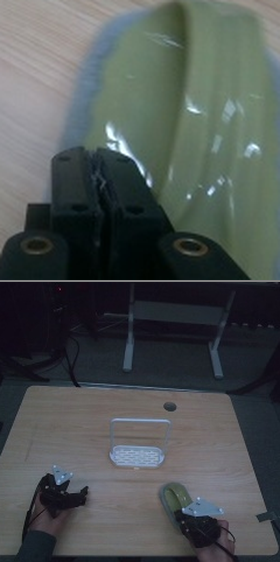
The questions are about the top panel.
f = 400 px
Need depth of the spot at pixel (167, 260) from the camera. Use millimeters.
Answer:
70 millimeters.
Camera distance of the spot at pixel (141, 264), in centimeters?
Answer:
7.9 centimeters.
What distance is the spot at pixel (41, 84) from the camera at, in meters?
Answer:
0.167 meters.
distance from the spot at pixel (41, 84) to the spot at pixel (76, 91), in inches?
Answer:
0.6 inches.
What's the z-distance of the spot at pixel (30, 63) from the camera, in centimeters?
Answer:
17.1 centimeters.
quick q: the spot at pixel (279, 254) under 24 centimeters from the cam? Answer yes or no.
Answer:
Yes.
